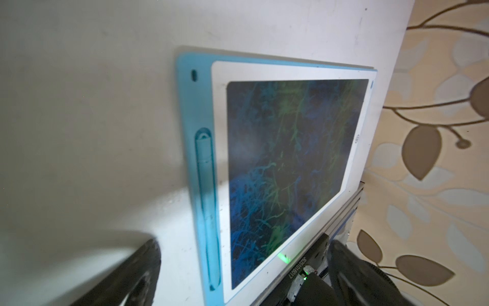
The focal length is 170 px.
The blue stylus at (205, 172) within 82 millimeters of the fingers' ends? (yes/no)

yes

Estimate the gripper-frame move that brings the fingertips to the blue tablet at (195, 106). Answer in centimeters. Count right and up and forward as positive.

-2.4, 6.9, 2.1

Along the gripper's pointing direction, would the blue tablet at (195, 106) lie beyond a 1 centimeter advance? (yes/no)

yes

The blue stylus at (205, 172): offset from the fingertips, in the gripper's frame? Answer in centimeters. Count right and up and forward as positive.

-2.2, 3.3, 2.1

